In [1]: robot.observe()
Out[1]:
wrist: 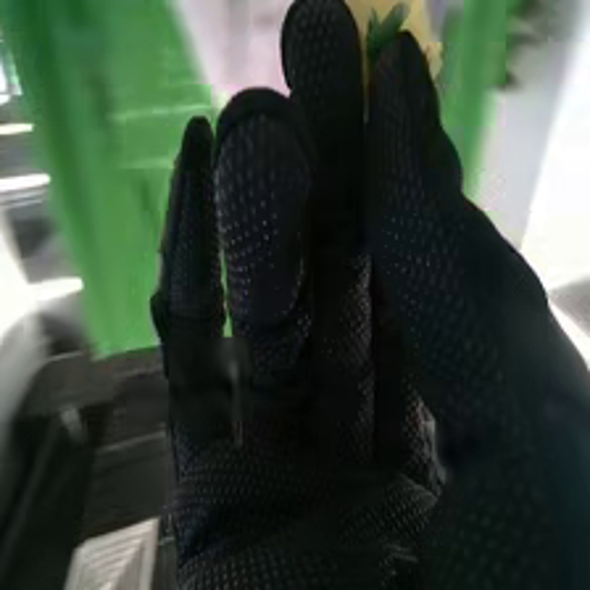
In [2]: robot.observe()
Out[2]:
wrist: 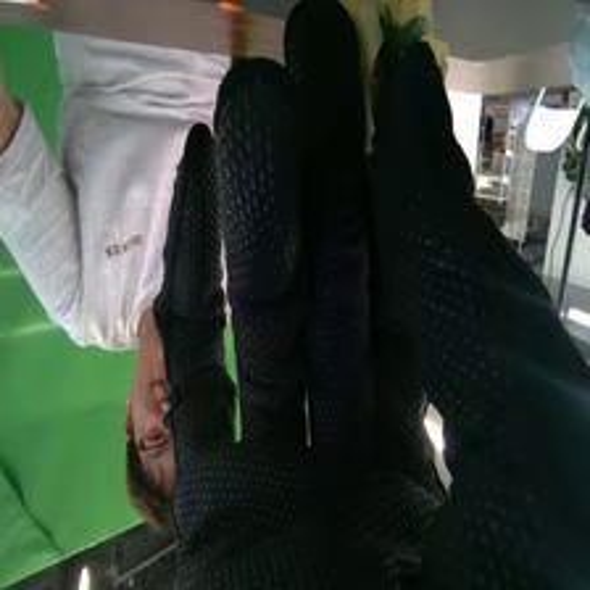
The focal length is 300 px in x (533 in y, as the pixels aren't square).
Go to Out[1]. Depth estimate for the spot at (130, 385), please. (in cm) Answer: 219
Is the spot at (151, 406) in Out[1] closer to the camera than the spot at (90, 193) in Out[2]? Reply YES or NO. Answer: NO.
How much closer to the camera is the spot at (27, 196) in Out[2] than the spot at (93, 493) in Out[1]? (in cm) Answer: 134
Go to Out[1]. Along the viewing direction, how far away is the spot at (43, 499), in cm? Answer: 210
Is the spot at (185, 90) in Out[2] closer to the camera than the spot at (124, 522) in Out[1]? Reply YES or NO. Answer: YES.
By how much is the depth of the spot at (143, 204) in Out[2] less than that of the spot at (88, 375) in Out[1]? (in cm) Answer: 201
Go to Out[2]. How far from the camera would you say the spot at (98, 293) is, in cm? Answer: 61
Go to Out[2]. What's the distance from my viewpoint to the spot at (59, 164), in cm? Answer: 55
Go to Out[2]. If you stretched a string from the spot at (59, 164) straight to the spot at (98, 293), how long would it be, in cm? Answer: 15
